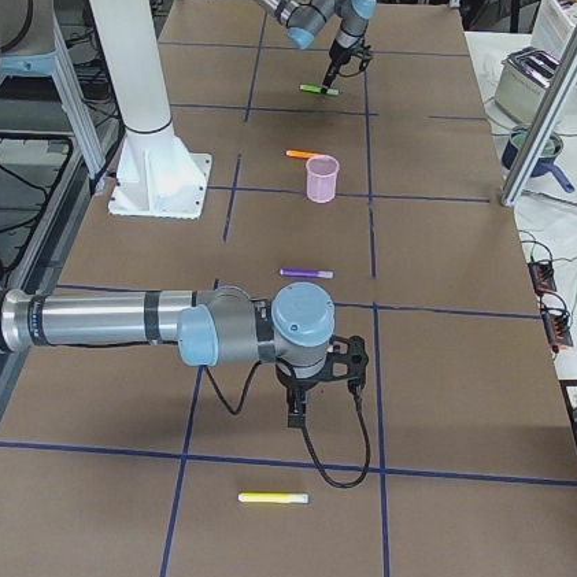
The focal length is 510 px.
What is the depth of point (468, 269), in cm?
131.1
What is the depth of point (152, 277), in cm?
129.3
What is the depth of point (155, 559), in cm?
91.7
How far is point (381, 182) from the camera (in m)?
1.504
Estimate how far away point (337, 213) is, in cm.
142.9
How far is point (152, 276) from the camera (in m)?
1.294
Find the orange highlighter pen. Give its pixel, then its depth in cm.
(289, 152), 157.4 cm
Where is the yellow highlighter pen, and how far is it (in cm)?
(284, 498), 97.2 cm
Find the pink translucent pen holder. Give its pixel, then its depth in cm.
(321, 176), 139.1 cm
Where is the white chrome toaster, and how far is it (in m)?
(525, 77), 1.745 m
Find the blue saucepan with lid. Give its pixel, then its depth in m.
(546, 163), 1.605 m
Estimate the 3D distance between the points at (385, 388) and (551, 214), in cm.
89.7
